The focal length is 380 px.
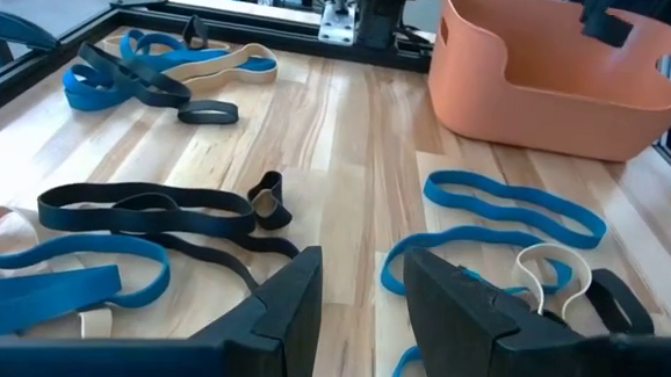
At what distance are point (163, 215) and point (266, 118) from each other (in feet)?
0.605

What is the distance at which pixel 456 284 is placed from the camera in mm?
78

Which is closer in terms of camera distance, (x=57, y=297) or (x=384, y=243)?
(x=57, y=297)

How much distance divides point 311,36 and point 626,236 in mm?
451

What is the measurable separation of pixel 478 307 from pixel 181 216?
0.230 m

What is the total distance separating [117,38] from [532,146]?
1.708 ft

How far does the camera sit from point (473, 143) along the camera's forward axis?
0.424m

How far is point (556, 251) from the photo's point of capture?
0.915 feet

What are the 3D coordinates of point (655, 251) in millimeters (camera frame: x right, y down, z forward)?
(282, 55, 329)

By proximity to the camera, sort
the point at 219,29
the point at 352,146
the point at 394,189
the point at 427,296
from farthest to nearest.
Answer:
the point at 219,29, the point at 352,146, the point at 394,189, the point at 427,296

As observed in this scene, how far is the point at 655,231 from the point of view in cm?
34.8

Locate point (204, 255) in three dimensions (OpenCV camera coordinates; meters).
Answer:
(-0.089, 0.046, 0.255)

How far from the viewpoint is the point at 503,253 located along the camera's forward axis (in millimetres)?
300

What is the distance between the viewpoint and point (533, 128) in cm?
40.3

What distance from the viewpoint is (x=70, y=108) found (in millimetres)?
374

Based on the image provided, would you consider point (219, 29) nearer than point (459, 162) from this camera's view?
No

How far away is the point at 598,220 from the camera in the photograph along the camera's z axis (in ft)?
1.078

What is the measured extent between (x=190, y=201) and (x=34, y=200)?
0.116m

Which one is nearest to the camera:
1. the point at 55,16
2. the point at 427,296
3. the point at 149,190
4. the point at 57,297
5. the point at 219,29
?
the point at 427,296

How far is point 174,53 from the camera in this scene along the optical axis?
0.449 meters

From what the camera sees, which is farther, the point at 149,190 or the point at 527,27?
the point at 527,27

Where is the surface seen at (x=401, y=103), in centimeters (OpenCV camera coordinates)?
(8.1, -10.5, 47.2)

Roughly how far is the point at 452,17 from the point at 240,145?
248mm
